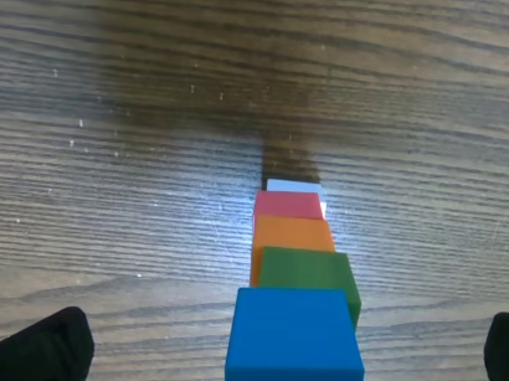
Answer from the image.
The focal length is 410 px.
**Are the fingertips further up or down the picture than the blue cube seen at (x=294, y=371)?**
Up.

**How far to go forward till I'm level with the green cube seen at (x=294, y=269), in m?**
Around 0.021 m.

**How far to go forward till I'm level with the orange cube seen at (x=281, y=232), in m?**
Around 0.040 m.

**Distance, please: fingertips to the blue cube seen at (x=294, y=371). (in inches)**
Around 0.6 in.

